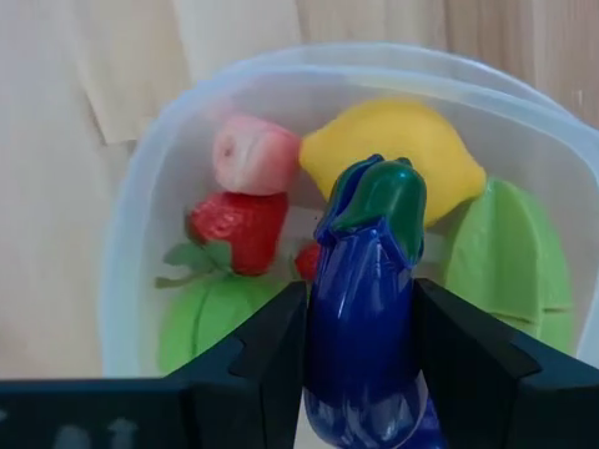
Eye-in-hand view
How far away from the viewer does point (x=43, y=150) sit? Answer: About 16.0 centimetres
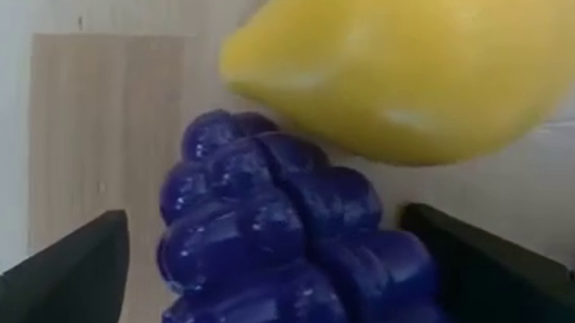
How far away from the viewer does point (x=239, y=22) sit? Answer: About 10.4 centimetres
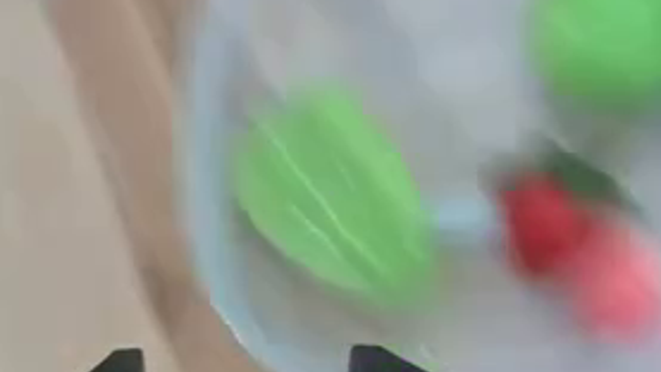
How far away from the viewer does point (x=323, y=213) sit? Answer: About 23.7 centimetres
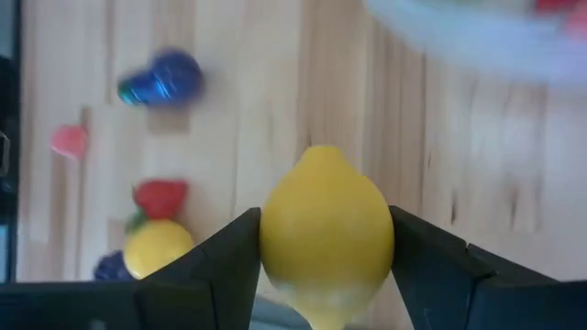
How far away from the viewer does point (x=21, y=25) sit? Answer: About 31.8 centimetres
